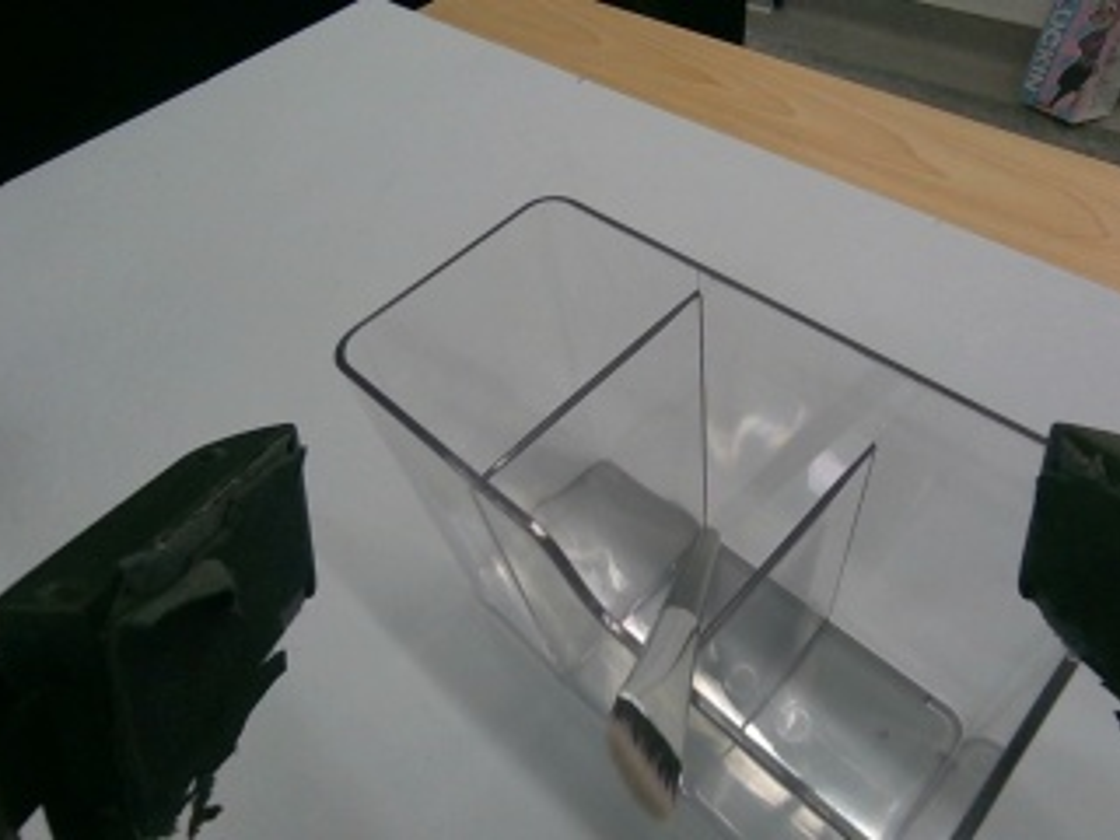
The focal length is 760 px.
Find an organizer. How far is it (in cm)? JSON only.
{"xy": [614, 404], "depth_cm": 14.7}
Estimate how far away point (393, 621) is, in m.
0.220
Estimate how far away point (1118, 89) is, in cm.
135.2
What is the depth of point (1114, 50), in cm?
127.7
